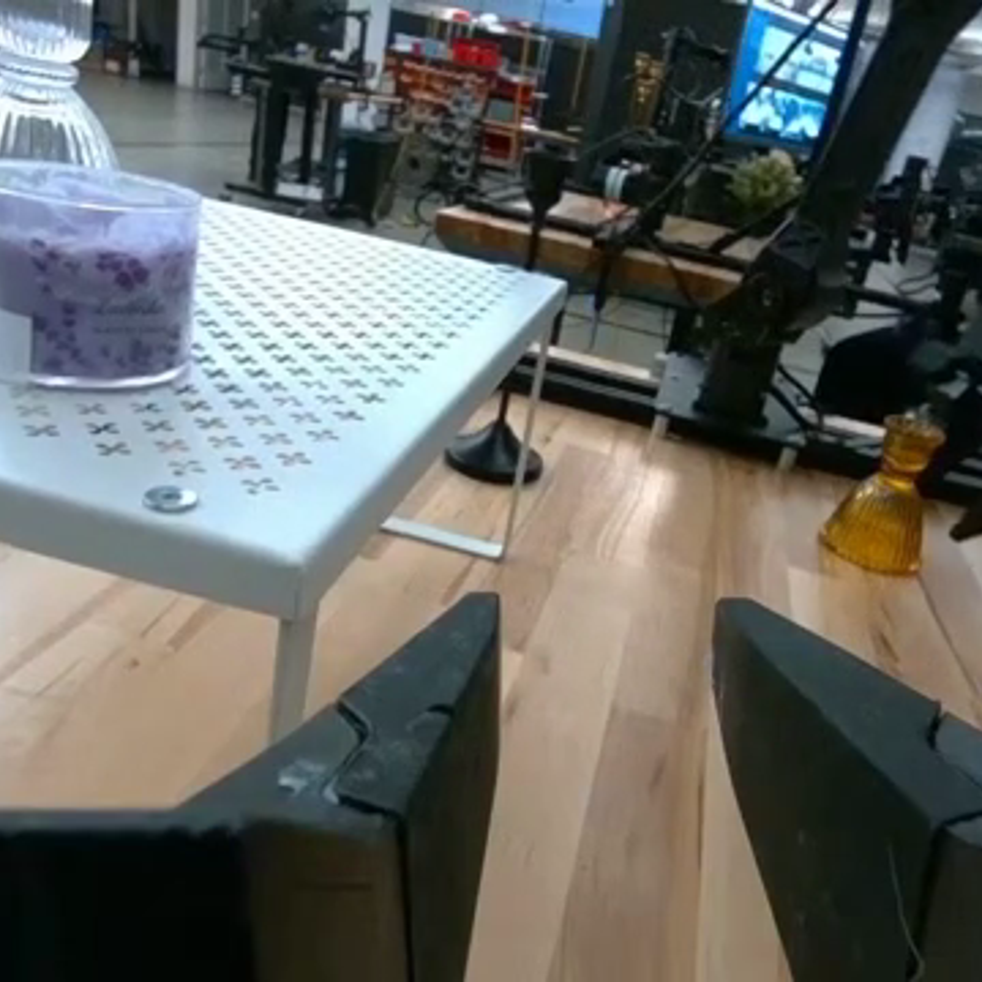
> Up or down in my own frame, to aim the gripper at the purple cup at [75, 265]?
up
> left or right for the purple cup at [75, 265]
left
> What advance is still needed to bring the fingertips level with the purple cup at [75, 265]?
about 106 millimetres
